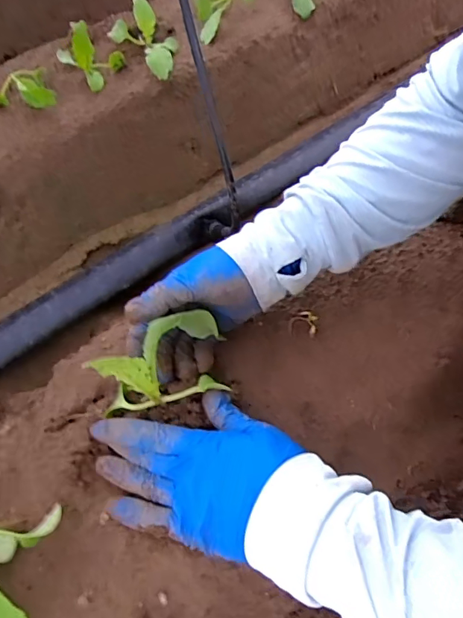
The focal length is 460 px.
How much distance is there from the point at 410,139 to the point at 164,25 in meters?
0.497

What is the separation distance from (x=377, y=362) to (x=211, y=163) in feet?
1.429

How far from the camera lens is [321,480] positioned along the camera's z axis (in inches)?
10.39

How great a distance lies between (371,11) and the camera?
2.511ft

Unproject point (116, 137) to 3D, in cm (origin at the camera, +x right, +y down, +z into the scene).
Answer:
(-15.2, -22.5, 59.6)

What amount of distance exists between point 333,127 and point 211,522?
637 mm

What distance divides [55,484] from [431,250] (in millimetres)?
396

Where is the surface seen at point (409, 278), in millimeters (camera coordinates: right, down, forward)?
(167, -29, 433)

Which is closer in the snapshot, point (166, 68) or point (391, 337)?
point (391, 337)

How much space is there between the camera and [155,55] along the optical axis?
23.17 inches

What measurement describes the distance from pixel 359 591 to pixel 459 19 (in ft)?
3.284

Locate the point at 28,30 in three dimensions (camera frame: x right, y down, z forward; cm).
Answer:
(-38.7, -53.0, 85.9)

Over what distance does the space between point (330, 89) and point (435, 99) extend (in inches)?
19.35

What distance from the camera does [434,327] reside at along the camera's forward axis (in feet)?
1.305

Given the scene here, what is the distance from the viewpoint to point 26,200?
0.562m

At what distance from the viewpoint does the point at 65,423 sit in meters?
0.371

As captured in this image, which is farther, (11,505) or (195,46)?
(195,46)

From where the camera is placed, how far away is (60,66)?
2.037 feet

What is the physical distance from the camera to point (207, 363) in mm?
374

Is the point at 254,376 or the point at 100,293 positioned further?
the point at 100,293

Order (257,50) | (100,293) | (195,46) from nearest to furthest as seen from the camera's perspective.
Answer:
(195,46) → (100,293) → (257,50)

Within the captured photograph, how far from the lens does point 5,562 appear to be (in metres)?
0.303

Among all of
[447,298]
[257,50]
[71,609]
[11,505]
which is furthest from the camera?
[257,50]
